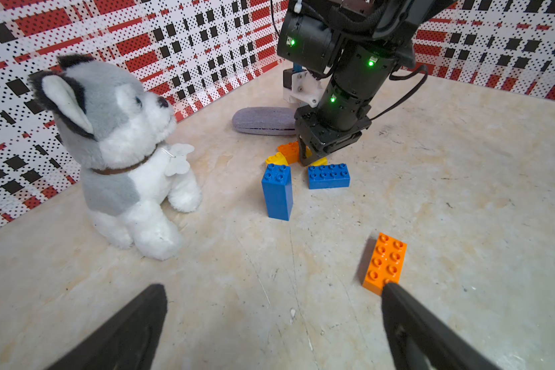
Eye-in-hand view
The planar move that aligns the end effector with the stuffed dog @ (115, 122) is 6.1 inches to the left and 1.0 inches up.
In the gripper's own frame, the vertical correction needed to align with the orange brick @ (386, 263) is 4.8 inches down.
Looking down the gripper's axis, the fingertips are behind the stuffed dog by 6.2 inches.
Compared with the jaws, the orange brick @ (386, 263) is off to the right.
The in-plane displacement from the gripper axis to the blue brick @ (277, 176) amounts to 0.3 inches to the right and 2.0 inches down.
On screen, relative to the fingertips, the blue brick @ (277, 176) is higher.
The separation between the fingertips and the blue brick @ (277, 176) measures 7.7 inches.
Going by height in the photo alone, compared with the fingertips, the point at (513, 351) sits lower.
